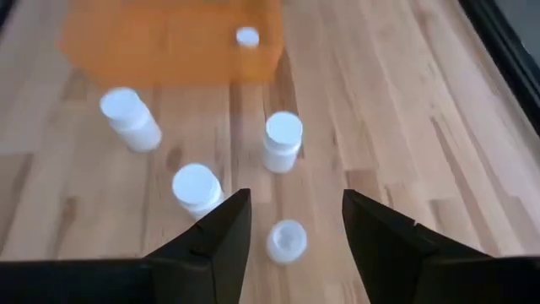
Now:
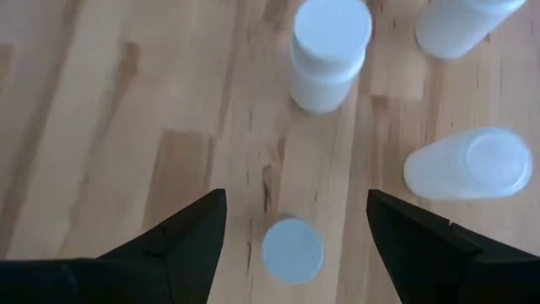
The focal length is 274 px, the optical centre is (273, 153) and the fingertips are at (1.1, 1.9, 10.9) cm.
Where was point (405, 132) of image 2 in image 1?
[263, 223]
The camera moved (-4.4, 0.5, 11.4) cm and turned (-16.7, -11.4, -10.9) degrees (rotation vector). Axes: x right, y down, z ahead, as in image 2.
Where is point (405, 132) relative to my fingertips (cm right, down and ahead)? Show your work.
Same point in image 1: (263, 223)
Lens distortion: small
Without the rotation = (263, 223) rotated by (16.7, 11.4, 10.9) degrees = (312, 144)
Disparity in x = 312 − 405 = -93 px
Pixels from centre = 312 − 273 = 39 px
Depth = (focal length × move right − pixels from centre × move ahead) ÷ disparity = (274 × (-4.4) − 39 × 11.4) ÷ (-93) = (-1205.6 − 444.6) ÷ (-93) = -1650.2 ÷ (-93) = 17.7 cm
Right of the camera = (x − centre x) × depth ÷ focal length = (405 − 273) × 17.7 ÷ 274 = 8.5 cm
Down from the camera = (y − centre y) × depth ÷ focal length = (132 − 153) × 17.7 ÷ 274 = -1.4 cm
From the fingertips = (right, down, depth) − fingertips = (8.5, -1.4, 17.7) − (1.1, 1.9, 10.9) = (7.4, -3.3, 6.8) cm
Between the fingers? no
